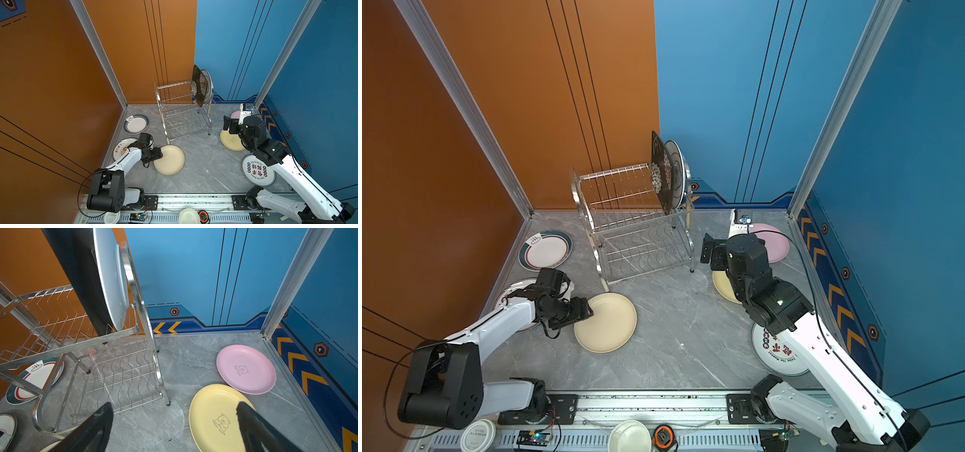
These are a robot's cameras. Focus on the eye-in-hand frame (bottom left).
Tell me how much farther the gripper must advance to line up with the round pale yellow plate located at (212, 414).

19 cm

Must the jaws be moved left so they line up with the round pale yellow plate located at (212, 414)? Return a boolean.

false

